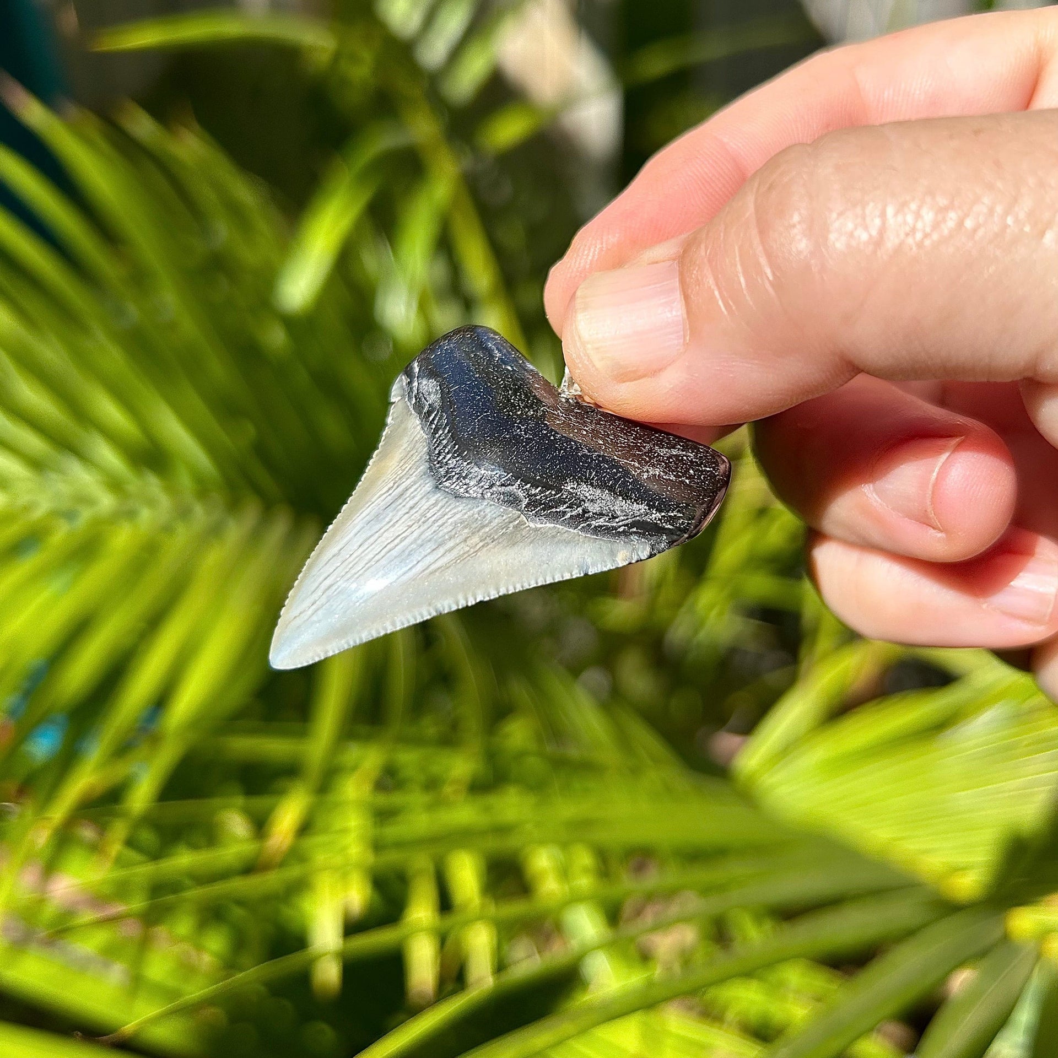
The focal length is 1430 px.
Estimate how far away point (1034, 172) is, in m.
0.120
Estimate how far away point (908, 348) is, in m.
0.130
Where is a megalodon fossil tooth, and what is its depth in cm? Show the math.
Pixel: (489, 498)
Endpoints: (282, 609), (695, 441)
Size in the image = √((695 − 282)² + (609 − 441)²) = 446 px
Actual size ≈ 4.2 cm
Depth = focal length × actual size / size in the image = 1430 × 4.2 / 446 = 13.5 cm
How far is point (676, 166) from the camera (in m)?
0.171
